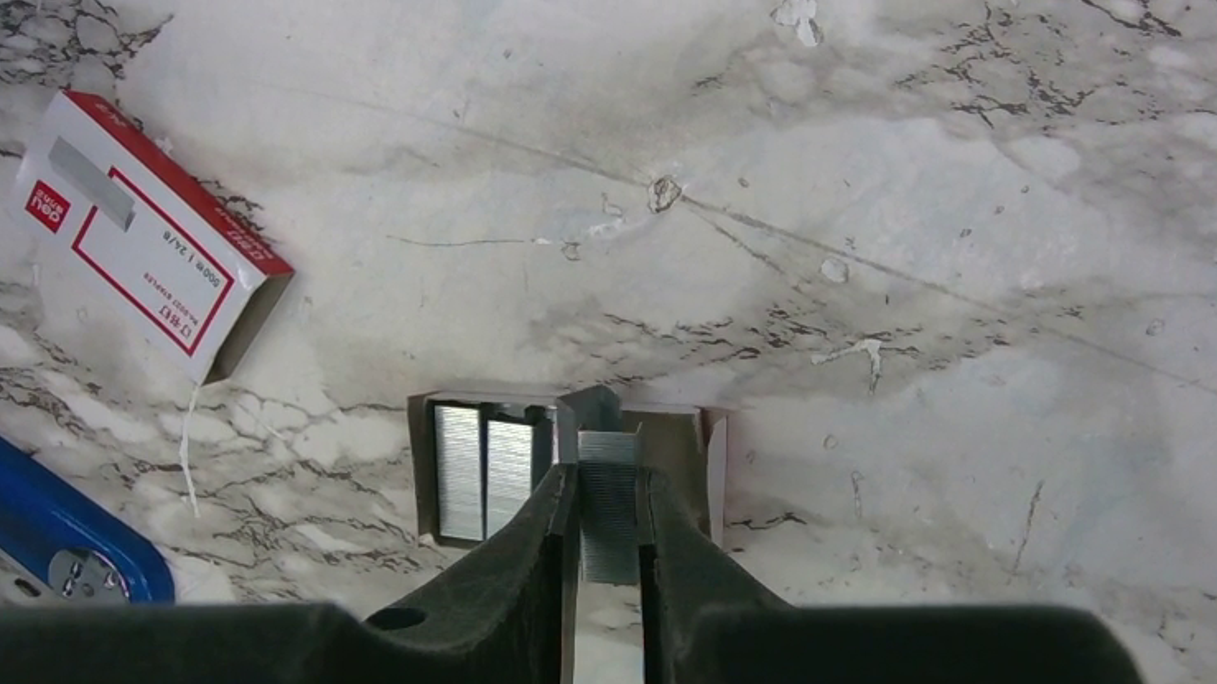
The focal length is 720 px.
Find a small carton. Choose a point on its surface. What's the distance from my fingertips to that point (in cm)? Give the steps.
Where the fingertips would meet: at (614, 481), depth: about 14.9 cm
Small carton: at (119, 213), depth: about 17.8 cm
Ahead = object depth - fingertip depth = 17.8 - 14.9 = 2.9 cm
Right of the fingertips: about -12.6 cm
Down from the fingertips: about -6.3 cm
Total distance = sqrt(ahead^2 + right^2 + down^2) = sqrt(2.9^2 + (-12.6)^2 + (-6.3)^2) = 14.4 cm
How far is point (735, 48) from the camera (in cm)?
15.0
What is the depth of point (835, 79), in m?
0.148
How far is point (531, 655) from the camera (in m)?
0.073
